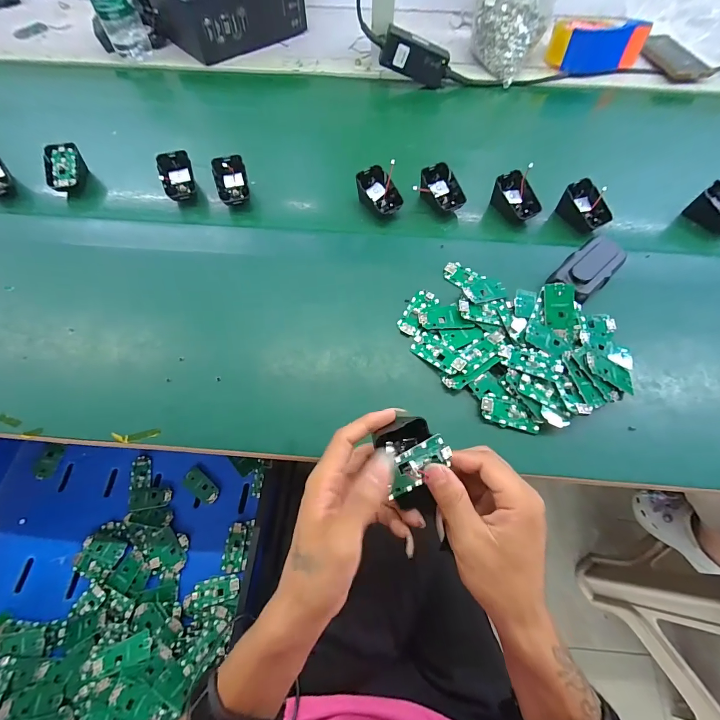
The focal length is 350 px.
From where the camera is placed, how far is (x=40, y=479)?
1.808 ft

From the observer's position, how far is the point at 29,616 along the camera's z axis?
19.08 inches

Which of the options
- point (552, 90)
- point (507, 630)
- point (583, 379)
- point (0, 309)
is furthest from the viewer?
point (552, 90)

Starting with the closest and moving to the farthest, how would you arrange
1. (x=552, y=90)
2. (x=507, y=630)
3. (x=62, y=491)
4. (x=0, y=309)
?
(x=507, y=630), (x=0, y=309), (x=62, y=491), (x=552, y=90)

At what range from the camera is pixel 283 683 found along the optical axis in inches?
9.94

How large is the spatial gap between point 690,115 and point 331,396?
31.52 inches

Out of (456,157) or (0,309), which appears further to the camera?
(456,157)

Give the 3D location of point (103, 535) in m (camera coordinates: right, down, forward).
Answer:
(-0.386, 0.265, 0.530)

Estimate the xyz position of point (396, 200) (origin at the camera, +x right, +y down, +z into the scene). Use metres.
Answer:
(0.050, -0.221, 0.487)

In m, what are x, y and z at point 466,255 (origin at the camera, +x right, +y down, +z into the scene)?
(0.139, -0.136, 0.459)

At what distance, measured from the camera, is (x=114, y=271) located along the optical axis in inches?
17.51

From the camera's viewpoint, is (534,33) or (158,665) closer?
(158,665)

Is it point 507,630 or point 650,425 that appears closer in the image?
point 507,630

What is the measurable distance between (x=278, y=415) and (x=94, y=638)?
415mm

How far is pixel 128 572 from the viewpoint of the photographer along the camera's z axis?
0.501 metres

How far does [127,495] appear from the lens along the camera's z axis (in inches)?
21.73

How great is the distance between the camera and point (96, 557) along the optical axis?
514 millimetres

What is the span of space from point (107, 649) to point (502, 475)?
552 millimetres

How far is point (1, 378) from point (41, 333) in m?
0.061

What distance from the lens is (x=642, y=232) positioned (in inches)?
19.75

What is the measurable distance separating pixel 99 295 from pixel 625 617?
1222 millimetres

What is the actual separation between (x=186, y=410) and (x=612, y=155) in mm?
802

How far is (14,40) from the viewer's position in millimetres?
719
